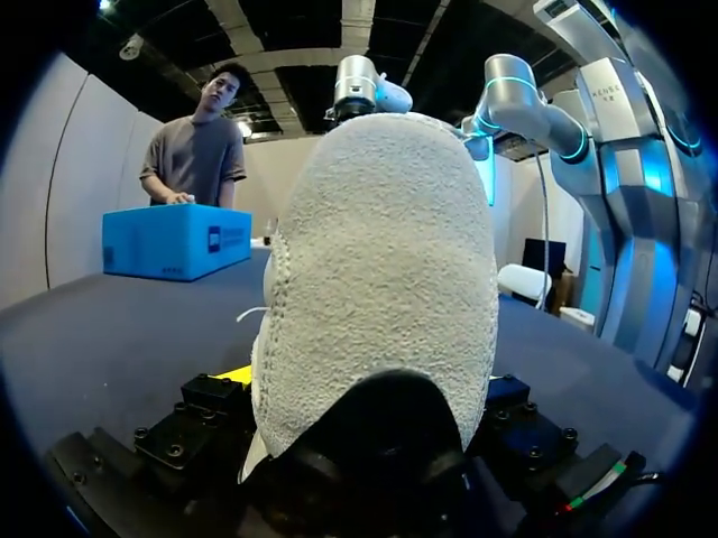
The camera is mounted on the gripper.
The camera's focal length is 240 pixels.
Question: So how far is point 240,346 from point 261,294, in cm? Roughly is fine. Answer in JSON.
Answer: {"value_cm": 17}

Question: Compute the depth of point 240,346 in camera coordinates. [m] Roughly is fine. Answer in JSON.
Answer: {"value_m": 0.18}

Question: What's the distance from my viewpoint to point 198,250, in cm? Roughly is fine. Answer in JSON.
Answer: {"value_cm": 37}

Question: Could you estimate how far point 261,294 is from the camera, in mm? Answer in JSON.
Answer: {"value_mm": 340}

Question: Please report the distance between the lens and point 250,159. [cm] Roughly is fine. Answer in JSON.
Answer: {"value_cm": 233}

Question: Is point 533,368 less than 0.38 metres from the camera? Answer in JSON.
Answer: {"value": true}

